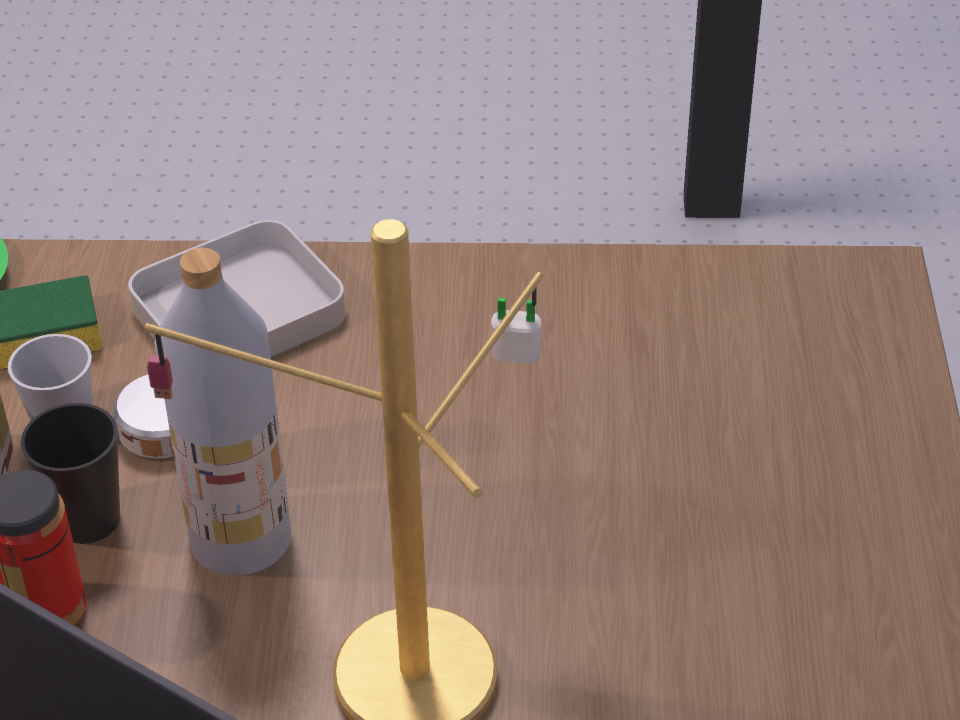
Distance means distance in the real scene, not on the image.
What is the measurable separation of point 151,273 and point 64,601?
43.0cm

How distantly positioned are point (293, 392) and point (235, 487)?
0.248m

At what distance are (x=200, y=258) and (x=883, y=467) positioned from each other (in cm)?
65.1

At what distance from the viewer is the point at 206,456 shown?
1521 millimetres

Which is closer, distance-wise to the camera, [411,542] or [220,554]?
[411,542]

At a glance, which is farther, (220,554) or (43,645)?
(220,554)

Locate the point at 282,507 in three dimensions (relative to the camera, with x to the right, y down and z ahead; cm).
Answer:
(-16.6, 12.4, 160.5)

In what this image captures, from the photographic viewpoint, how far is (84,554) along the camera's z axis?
163.8 cm

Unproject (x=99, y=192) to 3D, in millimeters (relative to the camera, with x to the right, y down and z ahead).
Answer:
(-621, -274, 3115)

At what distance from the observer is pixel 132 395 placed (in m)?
1.731

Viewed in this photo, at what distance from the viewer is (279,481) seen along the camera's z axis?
1.584m

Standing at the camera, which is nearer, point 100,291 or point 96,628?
point 96,628

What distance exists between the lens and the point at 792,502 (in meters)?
1.671

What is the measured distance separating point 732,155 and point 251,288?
1258mm

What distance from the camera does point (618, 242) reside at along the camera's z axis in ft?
9.854

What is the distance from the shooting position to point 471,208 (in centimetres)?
307.1

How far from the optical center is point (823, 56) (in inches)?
132.88
